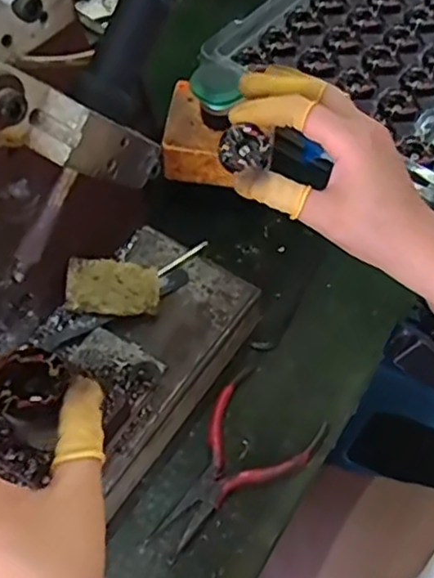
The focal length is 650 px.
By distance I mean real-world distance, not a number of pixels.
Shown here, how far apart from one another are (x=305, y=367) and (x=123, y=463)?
0.146 metres

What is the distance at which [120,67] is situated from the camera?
0.236m

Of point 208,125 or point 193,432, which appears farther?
point 208,125

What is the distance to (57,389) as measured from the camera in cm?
30.1

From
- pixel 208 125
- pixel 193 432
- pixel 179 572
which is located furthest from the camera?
pixel 208 125

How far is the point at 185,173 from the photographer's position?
48.0cm

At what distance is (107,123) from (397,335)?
0.871 feet

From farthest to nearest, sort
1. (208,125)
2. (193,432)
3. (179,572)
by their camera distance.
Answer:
(208,125)
(193,432)
(179,572)

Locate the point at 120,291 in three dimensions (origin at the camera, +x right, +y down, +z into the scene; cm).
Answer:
(-5.6, 0.2, 40.1)

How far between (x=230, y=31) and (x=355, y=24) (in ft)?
0.373

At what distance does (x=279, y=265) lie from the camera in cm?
48.9

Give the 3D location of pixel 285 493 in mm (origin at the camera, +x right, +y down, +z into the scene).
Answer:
(44, 128, 401)

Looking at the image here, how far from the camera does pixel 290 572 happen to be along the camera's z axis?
1.782 feet

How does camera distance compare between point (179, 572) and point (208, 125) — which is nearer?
point (179, 572)

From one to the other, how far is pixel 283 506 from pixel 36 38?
294 millimetres

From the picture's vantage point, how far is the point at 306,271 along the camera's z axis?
484 mm

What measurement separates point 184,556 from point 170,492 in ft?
0.122

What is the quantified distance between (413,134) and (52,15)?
349 millimetres

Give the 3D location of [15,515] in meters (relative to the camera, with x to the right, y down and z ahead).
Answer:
(-0.074, 0.085, 0.253)

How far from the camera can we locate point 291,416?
0.425 meters

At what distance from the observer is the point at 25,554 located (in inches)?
9.73

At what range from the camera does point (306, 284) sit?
1.575ft
